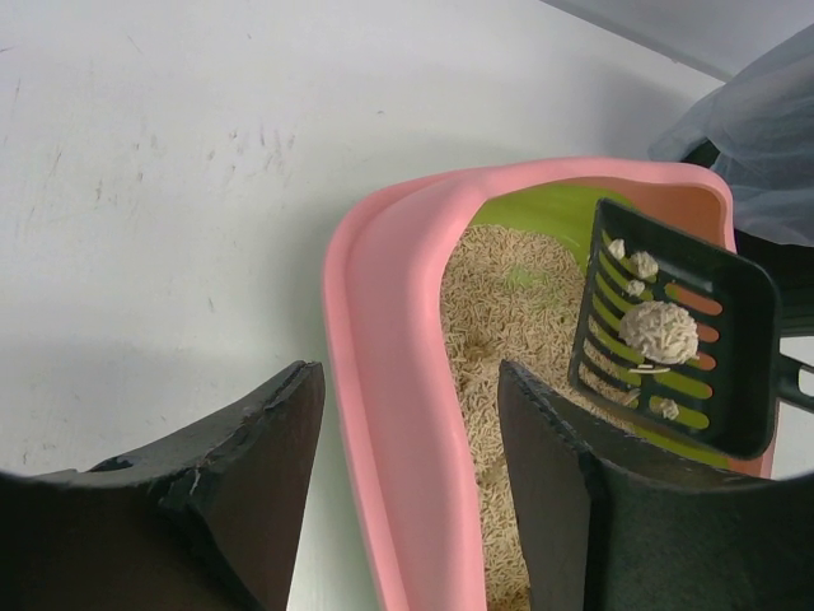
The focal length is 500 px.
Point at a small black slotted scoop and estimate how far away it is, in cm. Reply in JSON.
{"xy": [728, 391], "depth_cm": 24.9}
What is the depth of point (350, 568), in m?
0.324
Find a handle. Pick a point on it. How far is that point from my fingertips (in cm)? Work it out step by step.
Where the fingertips would meet: at (407, 371), depth ≈ 14.9 cm
Handle: at (790, 368), depth ≈ 24.5 cm
Ahead = object depth − fingertip depth = 24.5 − 14.9 = 9.6 cm
Right of the fingertips ≈ 19.0 cm
Down from the fingertips ≈ 1.1 cm
Total distance = √(ahead² + right² + down²) = √(9.6² + 19.0² + 1.1²) = 21.3 cm
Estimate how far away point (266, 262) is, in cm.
34.1
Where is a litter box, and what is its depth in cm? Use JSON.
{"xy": [411, 467], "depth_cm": 23.4}
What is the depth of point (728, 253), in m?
0.253
